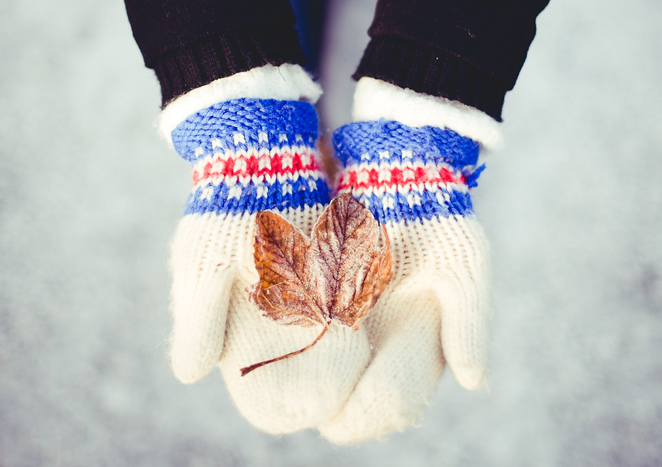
the white fleece cuff located at x=240, y=89 estimated length (m): 0.100
true width of the dried leaf located at x=319, y=269 (m): 0.081
est. distance the dried leaf located at x=319, y=269 to the white fleece cuff located at x=240, y=89 (m): 0.131
